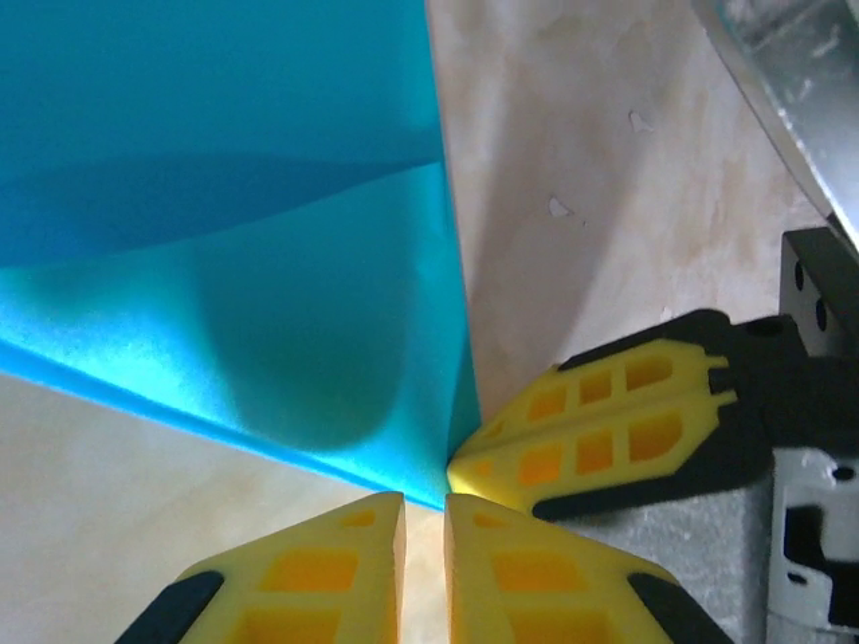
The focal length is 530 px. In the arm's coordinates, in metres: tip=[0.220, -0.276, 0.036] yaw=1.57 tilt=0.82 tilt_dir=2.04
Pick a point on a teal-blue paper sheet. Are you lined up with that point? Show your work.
Teal-blue paper sheet: at (231, 254)
Spot straight below the gripper: (357, 485)
Offset right in the picture: about -0.025 m
Offset up in the picture: about 0.046 m
Picture right, in the arm's axes = (cos(yaw), sin(yaw)) = (cos(1.57), sin(1.57)) = (0.001, 1.000)
Picture up, in the arm's axes = (-sin(yaw), cos(yaw)) = (-1.000, 0.001)
Move = offset right * picture right + offset up * picture up = -0.025 * (0.001, 1.000) + 0.046 * (-1.000, 0.001) = (-0.046, -0.025) m
Target = tip + move = (0.220, -0.276) + (-0.046, -0.025) = (0.174, -0.301) m
Length of the move = sqrt((-0.046)^2 + (-0.025)^2) = 0.052 m
Lined up (within 0.02 m)? 0.052 >= 0.02, so no
